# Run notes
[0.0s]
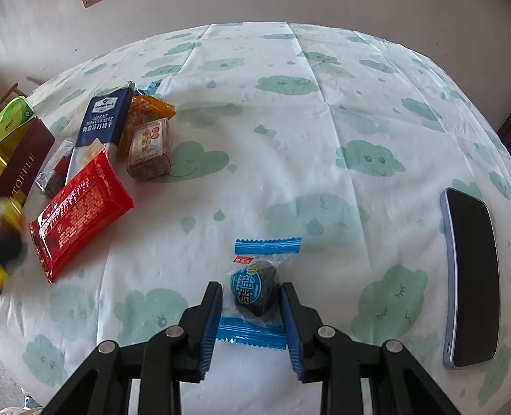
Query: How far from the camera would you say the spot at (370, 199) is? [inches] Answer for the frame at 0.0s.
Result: Depth: 6.1 inches.
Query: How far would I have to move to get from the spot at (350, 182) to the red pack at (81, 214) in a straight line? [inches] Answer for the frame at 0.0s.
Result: Roughly 8.0 inches.
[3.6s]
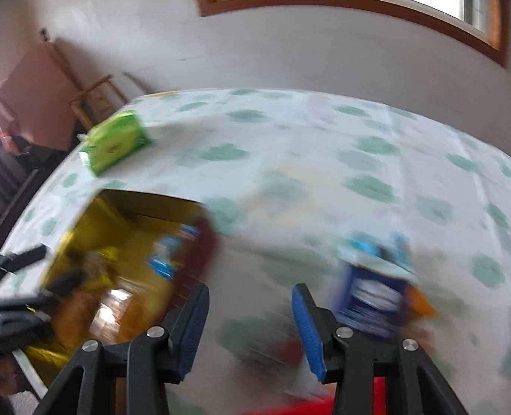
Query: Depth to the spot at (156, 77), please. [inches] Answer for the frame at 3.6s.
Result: About 49.4 inches from the camera.
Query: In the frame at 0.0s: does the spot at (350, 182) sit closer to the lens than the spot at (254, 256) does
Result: nope
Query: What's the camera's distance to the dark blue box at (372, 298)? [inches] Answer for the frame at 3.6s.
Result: Somewhere near 5.3 inches.
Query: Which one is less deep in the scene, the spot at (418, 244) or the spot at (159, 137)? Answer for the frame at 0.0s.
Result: The spot at (418, 244).
